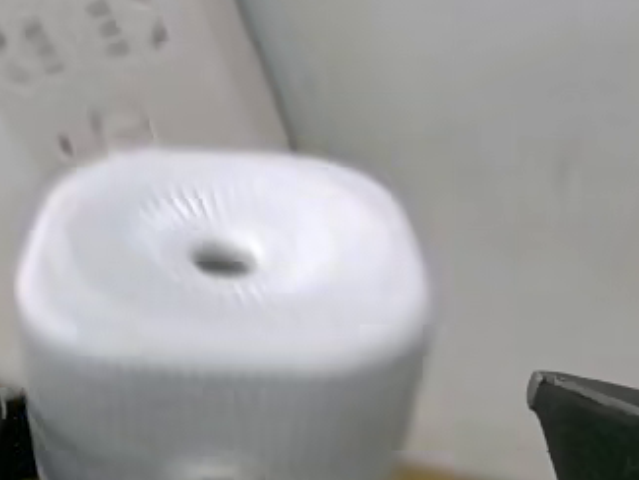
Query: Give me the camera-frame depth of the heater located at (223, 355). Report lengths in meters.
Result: 0.08
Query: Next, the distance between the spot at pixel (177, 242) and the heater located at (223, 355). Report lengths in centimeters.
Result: 2
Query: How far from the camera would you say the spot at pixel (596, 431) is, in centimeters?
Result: 9
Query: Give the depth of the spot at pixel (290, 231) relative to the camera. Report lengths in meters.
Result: 0.11
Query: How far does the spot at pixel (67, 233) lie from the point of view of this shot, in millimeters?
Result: 99
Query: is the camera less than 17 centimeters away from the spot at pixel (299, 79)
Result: No
